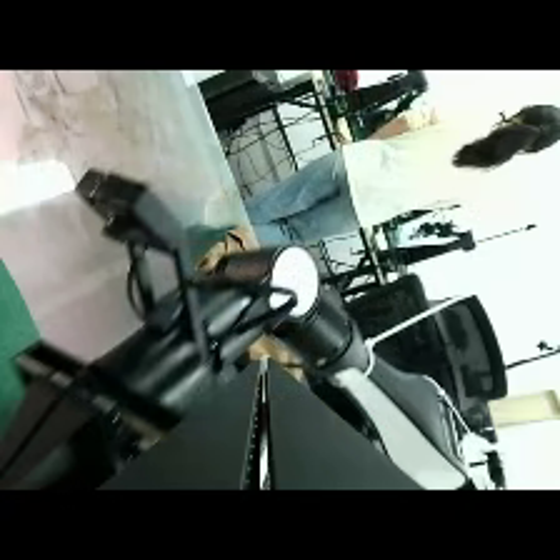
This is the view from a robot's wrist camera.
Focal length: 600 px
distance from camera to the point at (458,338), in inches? about 67.4 inches
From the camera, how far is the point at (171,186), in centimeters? about 95.7 centimeters
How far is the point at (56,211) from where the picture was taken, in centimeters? about 66.5 centimeters
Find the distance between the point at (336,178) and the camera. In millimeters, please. about 2405 millimeters
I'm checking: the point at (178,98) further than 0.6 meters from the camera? yes
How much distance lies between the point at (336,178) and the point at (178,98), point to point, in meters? about 1.410 meters
